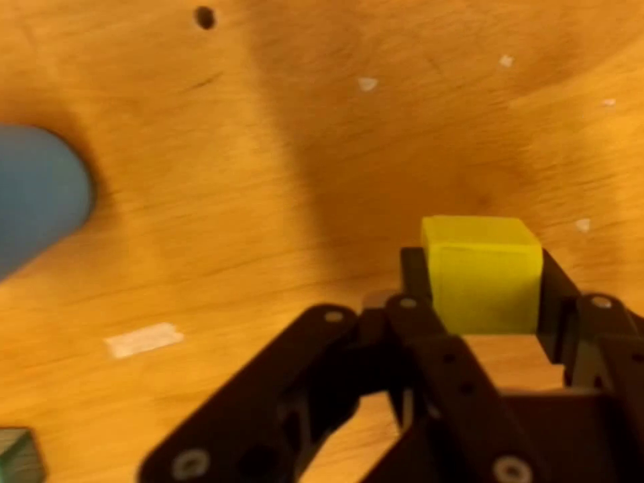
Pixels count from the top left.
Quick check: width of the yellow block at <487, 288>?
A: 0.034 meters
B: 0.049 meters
A: 0.034 meters
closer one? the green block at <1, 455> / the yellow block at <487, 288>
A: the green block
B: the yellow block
B: the yellow block
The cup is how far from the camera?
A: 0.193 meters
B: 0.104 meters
A: 0.193 meters
